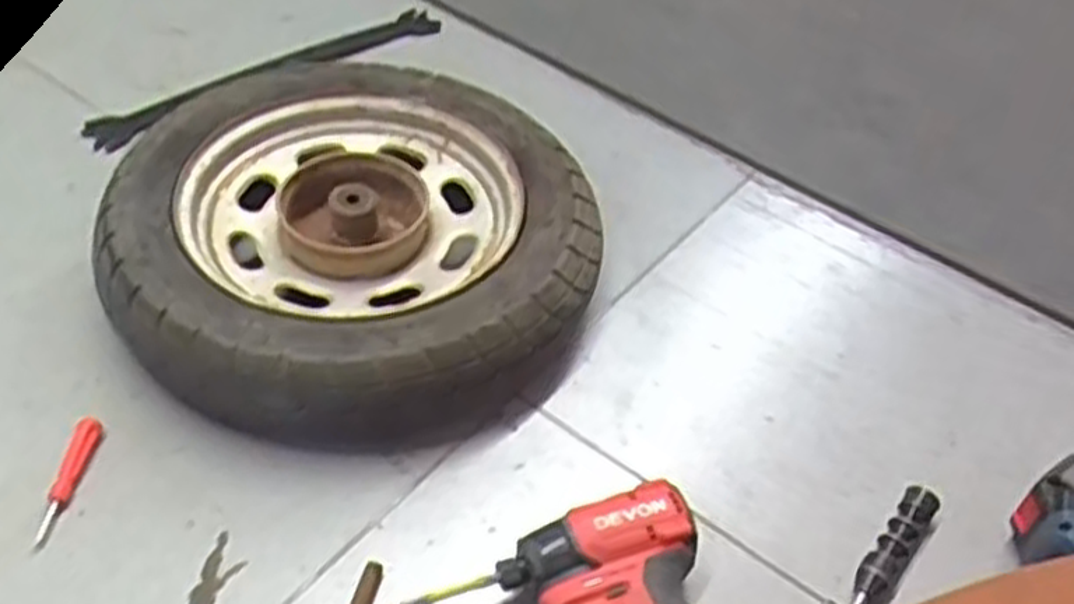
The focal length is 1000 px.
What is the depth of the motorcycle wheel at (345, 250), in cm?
81.2
